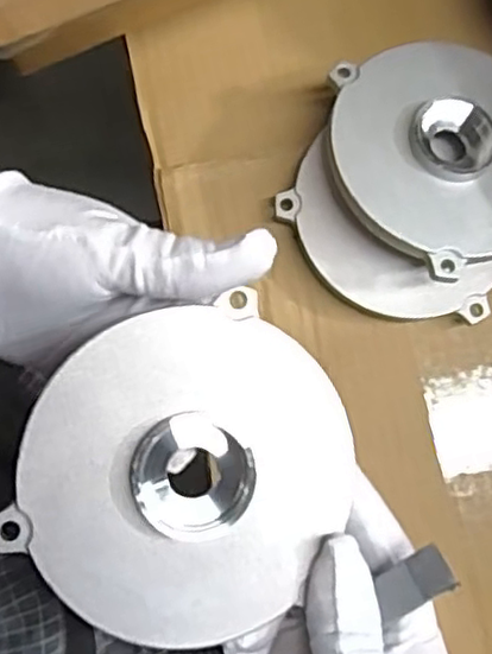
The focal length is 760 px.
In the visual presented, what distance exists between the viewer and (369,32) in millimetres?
408

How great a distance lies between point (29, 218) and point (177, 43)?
0.194 metres

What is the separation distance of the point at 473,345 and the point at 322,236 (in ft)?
0.322

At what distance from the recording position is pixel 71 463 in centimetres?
25.7

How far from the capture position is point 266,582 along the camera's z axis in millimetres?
265

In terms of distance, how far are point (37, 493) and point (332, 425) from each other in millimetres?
103

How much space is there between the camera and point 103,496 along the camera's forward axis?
258mm

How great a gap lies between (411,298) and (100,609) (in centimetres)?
19.8

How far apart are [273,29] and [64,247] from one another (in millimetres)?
219

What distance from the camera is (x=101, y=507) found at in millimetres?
258

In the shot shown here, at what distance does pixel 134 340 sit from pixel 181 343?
0.016m

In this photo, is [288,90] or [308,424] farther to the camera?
[288,90]

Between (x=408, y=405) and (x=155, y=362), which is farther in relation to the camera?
(x=408, y=405)

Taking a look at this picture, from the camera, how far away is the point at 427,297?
365 millimetres

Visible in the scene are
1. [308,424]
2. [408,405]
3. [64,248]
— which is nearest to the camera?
[64,248]

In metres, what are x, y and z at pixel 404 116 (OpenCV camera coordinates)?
(0.075, -0.099, 0.348)

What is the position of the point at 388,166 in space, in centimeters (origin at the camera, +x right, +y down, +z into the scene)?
(6.6, -7.5, 34.4)

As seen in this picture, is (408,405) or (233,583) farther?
(408,405)

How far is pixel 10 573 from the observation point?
0.930 feet

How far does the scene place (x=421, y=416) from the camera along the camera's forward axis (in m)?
0.375

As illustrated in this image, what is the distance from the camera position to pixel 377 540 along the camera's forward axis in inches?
10.98

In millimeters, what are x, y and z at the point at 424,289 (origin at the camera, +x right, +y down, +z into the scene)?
(88, -19, 365)

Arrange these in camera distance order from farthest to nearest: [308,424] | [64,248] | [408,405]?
1. [408,405]
2. [308,424]
3. [64,248]
